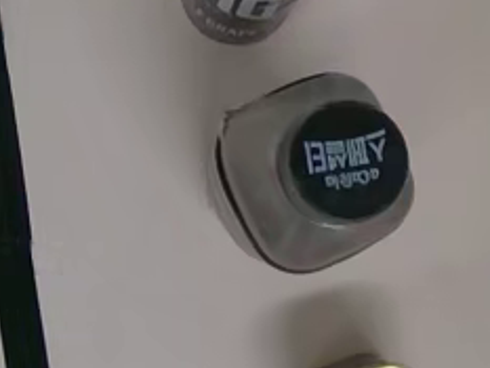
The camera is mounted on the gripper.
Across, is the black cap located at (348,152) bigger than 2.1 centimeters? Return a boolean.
true
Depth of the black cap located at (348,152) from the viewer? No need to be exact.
around 26 centimeters
